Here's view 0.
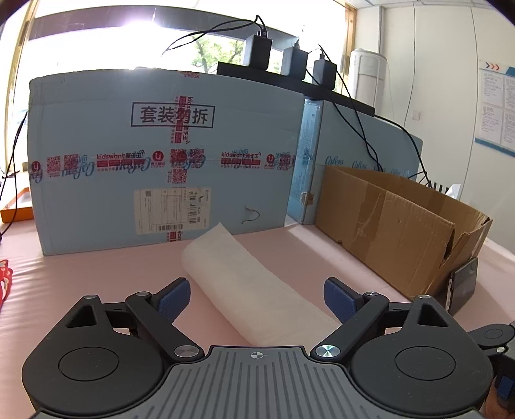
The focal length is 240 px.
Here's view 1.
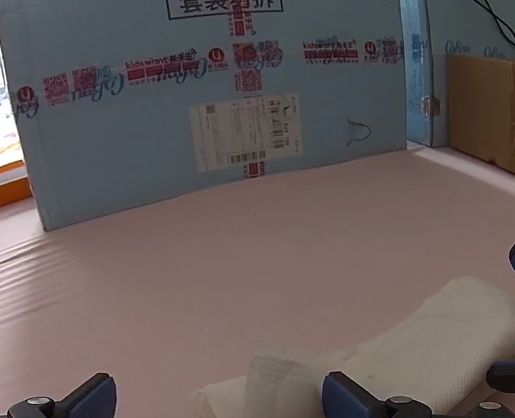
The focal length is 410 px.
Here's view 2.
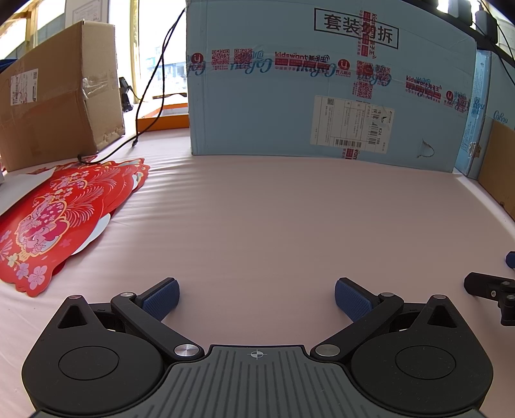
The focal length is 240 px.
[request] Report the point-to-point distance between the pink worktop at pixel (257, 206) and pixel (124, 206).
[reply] 14.9 centimeters.
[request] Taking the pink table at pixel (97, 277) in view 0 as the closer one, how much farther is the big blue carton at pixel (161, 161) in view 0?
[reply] 6.4 centimeters.
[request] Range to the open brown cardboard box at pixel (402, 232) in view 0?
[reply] 32.3 centimeters.
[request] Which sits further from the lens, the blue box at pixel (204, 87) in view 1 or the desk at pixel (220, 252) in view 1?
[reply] The blue box.
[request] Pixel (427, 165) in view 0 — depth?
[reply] 171.6 centimeters.
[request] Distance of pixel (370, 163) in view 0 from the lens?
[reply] 55.5 centimeters.
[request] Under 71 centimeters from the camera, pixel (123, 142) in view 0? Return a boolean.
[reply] True
